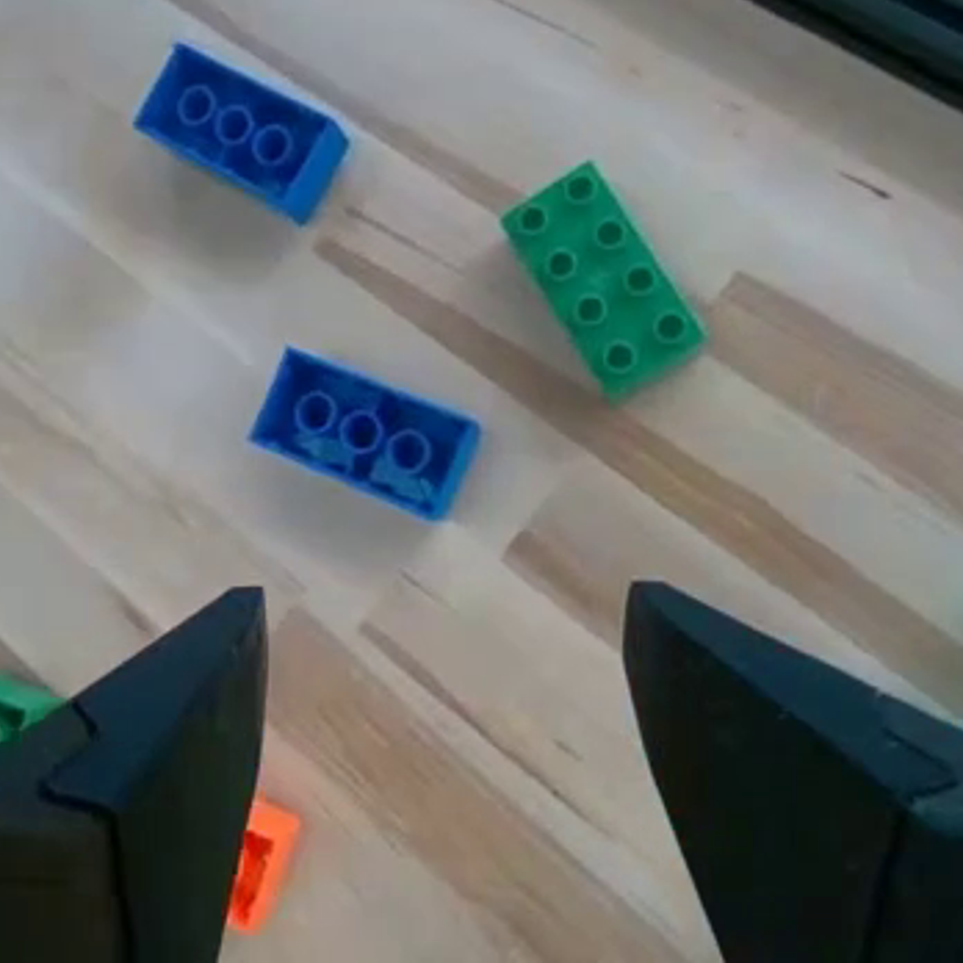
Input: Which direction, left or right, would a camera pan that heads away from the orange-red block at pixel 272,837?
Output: right
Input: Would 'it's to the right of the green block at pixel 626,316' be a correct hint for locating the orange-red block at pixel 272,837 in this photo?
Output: no
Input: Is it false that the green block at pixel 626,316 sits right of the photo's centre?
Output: no
